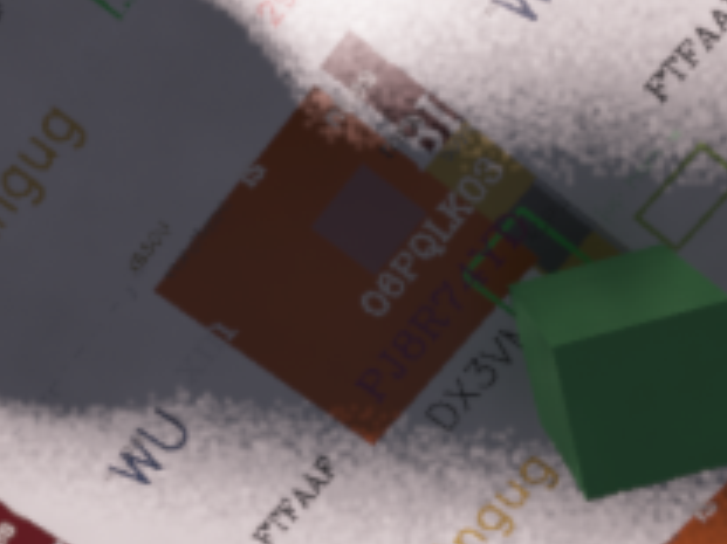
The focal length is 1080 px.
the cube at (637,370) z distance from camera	26.9 centimeters
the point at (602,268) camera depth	30.1 centimeters
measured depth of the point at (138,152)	28.1 centimeters
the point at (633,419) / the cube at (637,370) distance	1.3 centimeters
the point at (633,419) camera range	27.4 centimeters
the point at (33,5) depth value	26.5 centimeters
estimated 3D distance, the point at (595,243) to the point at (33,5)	16.3 centimeters
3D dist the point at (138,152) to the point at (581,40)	11.9 centimeters
